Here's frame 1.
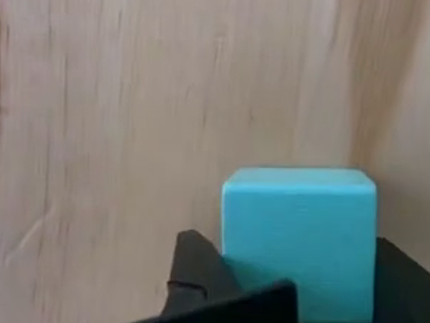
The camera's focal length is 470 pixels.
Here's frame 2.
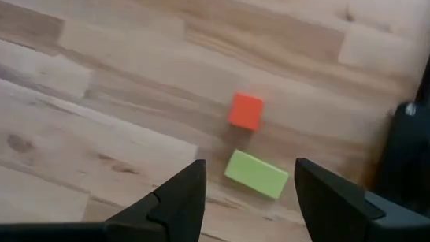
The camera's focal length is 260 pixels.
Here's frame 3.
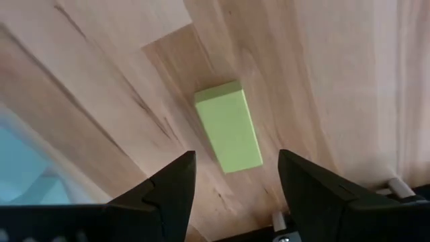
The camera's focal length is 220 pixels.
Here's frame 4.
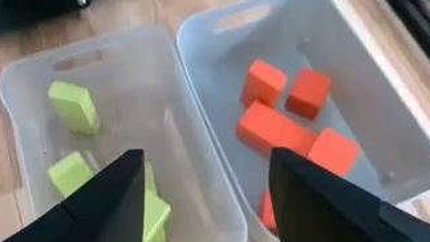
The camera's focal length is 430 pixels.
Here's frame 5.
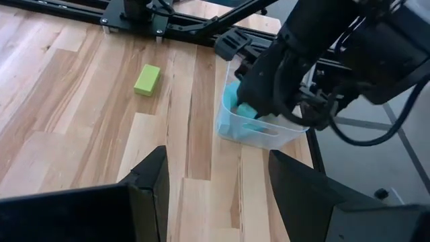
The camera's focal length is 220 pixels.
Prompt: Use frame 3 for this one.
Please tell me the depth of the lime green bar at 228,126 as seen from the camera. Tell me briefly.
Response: Approximately 134mm.

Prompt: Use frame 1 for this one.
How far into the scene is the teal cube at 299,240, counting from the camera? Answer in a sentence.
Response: I'd estimate 88mm.

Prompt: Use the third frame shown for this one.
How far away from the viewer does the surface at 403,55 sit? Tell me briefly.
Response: Approximately 127mm.

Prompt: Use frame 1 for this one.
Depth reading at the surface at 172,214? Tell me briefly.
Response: Around 121mm.

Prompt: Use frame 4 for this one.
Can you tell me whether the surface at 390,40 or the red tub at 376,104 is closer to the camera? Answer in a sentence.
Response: The red tub at 376,104 is the nearer one.

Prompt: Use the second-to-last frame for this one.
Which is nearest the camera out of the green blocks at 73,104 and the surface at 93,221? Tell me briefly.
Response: The surface at 93,221.

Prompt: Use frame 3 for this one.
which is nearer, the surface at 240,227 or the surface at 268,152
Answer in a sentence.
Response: It's the surface at 268,152.

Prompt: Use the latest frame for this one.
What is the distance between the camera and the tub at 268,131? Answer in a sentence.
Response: The depth is 329mm.

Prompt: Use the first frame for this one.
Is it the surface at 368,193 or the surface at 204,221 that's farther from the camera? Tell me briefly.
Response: The surface at 204,221, I'd say.

